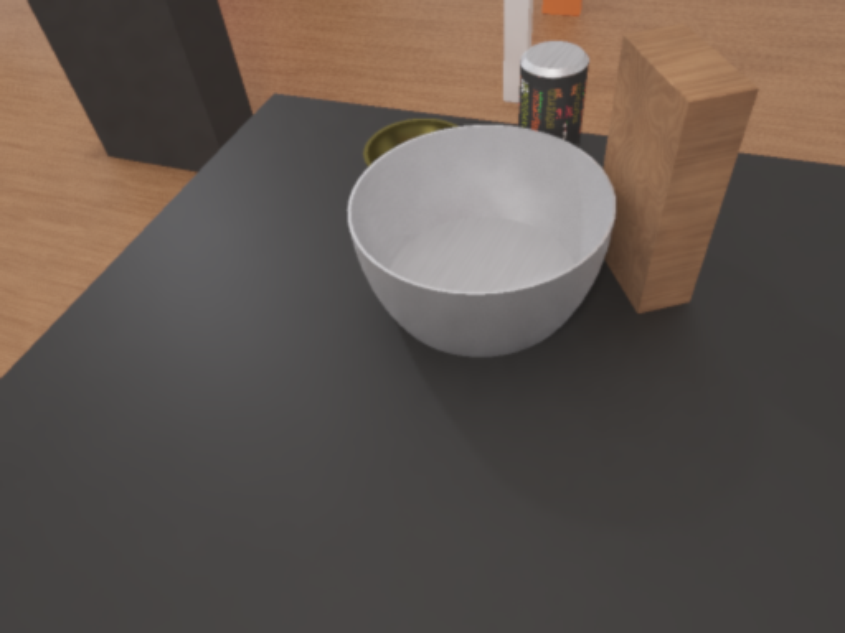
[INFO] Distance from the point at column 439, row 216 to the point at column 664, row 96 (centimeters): 23.1 cm
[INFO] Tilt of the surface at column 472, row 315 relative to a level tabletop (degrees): 85°
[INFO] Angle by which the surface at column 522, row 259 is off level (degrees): 0°
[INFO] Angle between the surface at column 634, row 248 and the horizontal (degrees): 90°
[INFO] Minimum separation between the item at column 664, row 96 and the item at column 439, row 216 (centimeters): 1.0 cm
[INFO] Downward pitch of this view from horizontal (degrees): 48°
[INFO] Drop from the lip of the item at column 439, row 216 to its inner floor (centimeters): 8.2 cm
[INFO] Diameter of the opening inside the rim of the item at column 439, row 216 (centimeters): 18.8 cm
